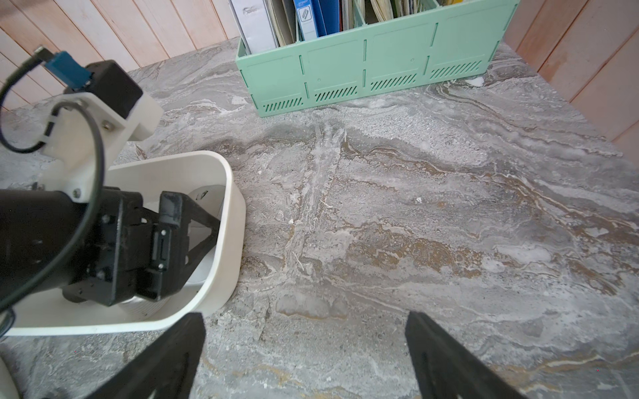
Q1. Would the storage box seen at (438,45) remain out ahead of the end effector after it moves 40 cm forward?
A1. no

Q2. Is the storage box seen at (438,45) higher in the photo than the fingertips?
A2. yes

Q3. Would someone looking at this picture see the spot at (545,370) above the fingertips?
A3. no

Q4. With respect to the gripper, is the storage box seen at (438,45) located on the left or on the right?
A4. right

